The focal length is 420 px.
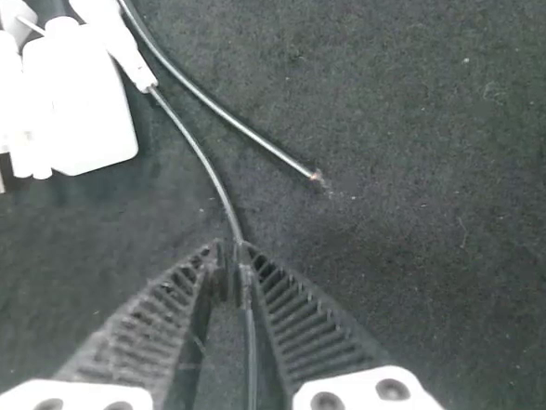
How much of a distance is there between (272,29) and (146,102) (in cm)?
5.8

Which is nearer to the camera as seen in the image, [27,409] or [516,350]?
[27,409]

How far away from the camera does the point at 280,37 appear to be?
0.552 ft

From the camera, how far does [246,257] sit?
12.6 centimetres

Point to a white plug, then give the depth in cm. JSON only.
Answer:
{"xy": [123, 52], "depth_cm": 15.9}

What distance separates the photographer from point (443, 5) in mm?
168

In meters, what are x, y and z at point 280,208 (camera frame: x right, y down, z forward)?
(0.003, 0.001, 0.163)

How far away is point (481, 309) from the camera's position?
6.28 inches

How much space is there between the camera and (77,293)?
162 mm

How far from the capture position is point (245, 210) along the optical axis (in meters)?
0.163

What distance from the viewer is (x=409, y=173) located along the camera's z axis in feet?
0.537

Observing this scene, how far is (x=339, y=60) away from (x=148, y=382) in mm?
135

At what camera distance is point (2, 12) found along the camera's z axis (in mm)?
159

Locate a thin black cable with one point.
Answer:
(203, 160)

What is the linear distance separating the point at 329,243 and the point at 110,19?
0.390ft

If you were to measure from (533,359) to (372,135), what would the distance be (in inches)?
4.00

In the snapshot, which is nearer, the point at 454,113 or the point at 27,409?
the point at 27,409

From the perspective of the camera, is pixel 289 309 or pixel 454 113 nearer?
pixel 289 309

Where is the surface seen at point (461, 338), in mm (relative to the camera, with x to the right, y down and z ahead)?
(69, 49, 159)

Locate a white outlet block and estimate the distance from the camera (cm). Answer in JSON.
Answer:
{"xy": [77, 104], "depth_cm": 14.7}
